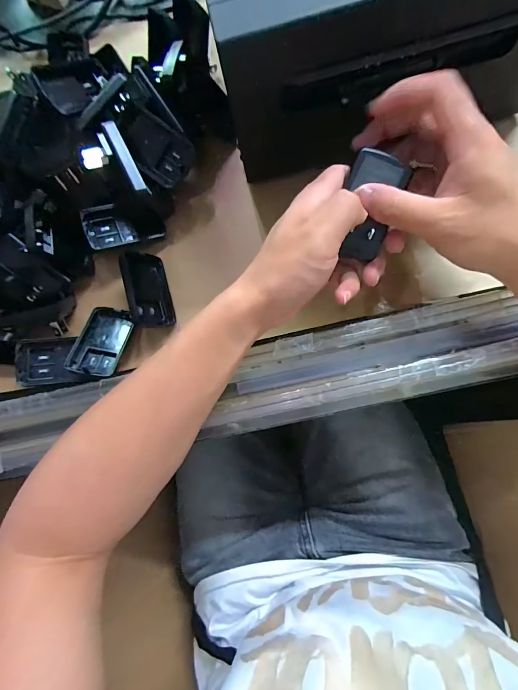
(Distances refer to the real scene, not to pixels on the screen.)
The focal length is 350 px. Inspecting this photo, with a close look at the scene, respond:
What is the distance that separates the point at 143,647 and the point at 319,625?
0.815 ft

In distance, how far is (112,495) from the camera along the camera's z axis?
23.7 centimetres

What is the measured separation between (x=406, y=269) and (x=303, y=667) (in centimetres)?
31.8

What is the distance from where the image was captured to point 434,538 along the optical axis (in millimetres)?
407

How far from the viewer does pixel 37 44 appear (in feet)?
1.214

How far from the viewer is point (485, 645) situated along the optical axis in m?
0.235

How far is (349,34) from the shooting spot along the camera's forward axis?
25.7 centimetres

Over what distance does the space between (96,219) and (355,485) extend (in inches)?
16.38

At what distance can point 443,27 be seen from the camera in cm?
24.3

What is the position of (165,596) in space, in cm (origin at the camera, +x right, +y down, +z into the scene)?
(-11.9, 32.0, 44.7)

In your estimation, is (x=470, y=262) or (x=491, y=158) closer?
(x=491, y=158)

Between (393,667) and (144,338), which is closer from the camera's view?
(393,667)

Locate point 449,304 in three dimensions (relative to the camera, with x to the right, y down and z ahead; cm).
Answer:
(15.0, -3.2, 27.6)

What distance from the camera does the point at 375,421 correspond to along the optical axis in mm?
463

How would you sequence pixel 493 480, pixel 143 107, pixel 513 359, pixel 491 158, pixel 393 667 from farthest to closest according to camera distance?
1. pixel 493 480
2. pixel 143 107
3. pixel 513 359
4. pixel 393 667
5. pixel 491 158

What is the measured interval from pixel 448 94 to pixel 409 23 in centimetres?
9.0

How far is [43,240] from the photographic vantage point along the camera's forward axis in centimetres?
30.8

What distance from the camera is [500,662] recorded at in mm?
221

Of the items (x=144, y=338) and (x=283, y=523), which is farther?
(x=283, y=523)

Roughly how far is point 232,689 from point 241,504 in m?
0.221

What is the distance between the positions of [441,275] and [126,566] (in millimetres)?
457

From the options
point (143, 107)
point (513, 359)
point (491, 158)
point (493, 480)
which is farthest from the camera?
point (493, 480)

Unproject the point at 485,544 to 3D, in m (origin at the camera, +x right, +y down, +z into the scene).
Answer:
(0.300, 0.264, 0.464)
